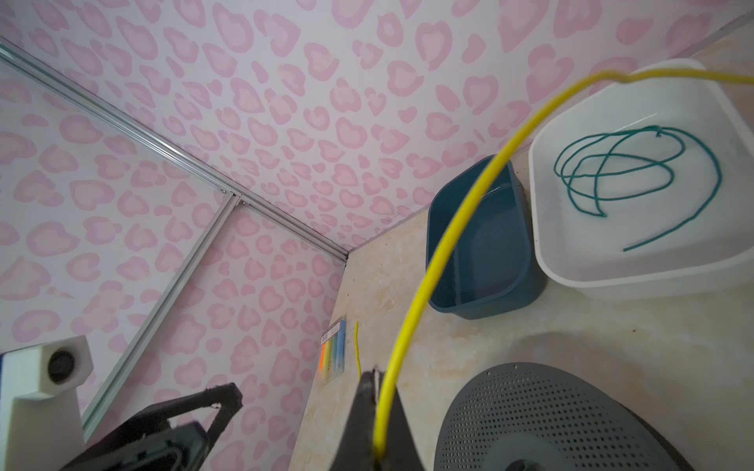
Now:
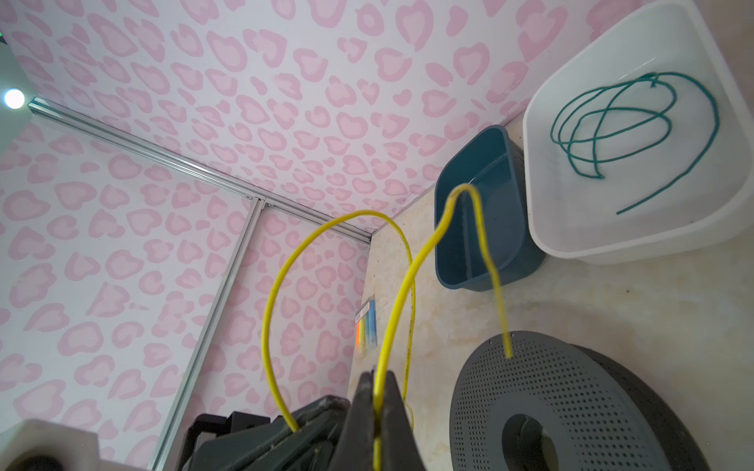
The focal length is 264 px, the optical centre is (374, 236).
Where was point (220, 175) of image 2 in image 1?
[194, 161]
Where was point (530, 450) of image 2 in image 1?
out of view
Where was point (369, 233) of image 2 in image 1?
[346, 251]
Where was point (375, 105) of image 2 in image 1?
[379, 117]
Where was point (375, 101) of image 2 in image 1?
[379, 113]
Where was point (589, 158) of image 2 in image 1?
[591, 194]
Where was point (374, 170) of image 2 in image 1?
[364, 185]
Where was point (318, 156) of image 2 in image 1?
[309, 159]
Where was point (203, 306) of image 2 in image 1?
[144, 303]
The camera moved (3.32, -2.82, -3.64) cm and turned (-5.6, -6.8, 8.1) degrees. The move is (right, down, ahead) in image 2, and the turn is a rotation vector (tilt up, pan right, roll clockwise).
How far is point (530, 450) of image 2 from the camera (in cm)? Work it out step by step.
Match in image 1: out of view, so can't triangulate
Estimated depth ≈ 27.4 cm
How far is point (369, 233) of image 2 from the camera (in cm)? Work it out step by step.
Match in image 1: (346, 251)
Lens distortion: small
With the camera's turn undone = (346, 251) rotated by (5.6, 6.8, -8.1) degrees = (378, 227)
Disparity in x = 378 - 369 = 9 px, too small to triangulate
Estimated depth ≈ 99.8 cm
